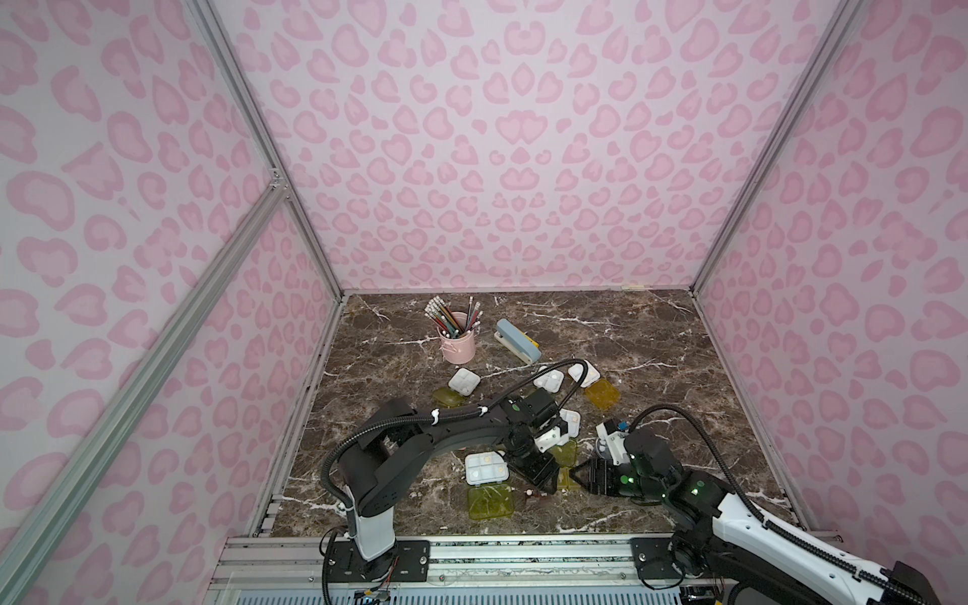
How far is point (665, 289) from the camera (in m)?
1.25
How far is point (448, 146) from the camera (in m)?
0.92
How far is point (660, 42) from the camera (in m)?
0.77
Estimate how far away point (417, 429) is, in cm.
50.0
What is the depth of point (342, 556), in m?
0.75
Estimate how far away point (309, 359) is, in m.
1.12
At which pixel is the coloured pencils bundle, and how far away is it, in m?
(451, 326), 1.021 m
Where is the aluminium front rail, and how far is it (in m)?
(577, 571), 0.739 m
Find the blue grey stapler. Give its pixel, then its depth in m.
(514, 338), 1.052 m
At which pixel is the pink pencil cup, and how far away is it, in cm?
(459, 343), 98.8 cm
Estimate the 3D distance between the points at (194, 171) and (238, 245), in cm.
14.6
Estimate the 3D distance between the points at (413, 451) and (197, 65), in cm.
82.8
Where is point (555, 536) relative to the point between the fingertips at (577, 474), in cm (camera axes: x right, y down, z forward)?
-5.1, 12.0, -2.1
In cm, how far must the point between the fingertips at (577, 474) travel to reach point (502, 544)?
21.1
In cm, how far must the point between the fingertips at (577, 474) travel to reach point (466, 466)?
25.0
